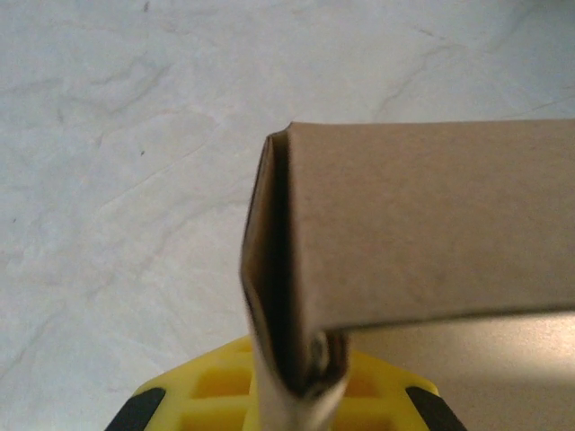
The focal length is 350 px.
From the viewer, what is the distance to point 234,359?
7.4 cm

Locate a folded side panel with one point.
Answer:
(431, 224)

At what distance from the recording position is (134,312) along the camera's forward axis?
0.940 feet

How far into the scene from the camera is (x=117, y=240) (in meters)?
0.29

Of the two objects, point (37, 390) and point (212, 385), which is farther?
point (37, 390)

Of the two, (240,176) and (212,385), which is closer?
(212,385)

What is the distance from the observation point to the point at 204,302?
0.28 metres

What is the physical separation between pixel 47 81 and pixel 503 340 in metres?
0.36

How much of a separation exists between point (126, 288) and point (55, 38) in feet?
0.71

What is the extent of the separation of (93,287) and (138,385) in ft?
0.29

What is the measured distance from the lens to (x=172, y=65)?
27.2cm

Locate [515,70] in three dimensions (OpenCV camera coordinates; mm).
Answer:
(152, -96, 228)

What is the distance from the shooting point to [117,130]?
11.12 inches

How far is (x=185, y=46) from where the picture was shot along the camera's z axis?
26.9 centimetres

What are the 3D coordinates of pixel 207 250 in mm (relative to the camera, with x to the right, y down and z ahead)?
(-58, 26, 273)

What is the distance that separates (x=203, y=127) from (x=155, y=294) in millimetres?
138

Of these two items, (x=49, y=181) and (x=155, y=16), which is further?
(x=49, y=181)

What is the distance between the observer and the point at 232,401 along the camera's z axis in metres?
0.06
